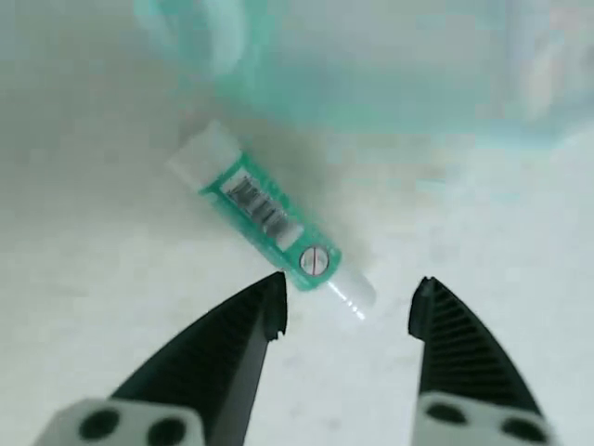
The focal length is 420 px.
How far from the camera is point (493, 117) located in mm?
172

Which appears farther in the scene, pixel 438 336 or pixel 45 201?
pixel 45 201

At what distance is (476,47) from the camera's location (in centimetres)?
16.2

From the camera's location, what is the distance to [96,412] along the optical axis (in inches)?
2.91

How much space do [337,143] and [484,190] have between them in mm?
70

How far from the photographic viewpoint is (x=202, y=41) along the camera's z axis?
0.454ft

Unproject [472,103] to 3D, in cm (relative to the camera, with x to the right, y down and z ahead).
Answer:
(6.7, -4.8, 16.8)

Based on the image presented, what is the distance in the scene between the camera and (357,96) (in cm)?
15.6

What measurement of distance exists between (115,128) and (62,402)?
0.346 feet

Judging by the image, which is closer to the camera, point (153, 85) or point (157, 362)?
point (157, 362)

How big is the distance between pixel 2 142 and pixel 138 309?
7.1 centimetres

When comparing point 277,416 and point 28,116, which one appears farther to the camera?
point 277,416

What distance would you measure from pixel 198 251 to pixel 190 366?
69mm

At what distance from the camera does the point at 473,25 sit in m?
0.16

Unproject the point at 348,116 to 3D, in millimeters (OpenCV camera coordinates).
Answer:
(16, -40, 156)

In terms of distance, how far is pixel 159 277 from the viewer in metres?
0.16

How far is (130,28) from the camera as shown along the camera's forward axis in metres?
0.13
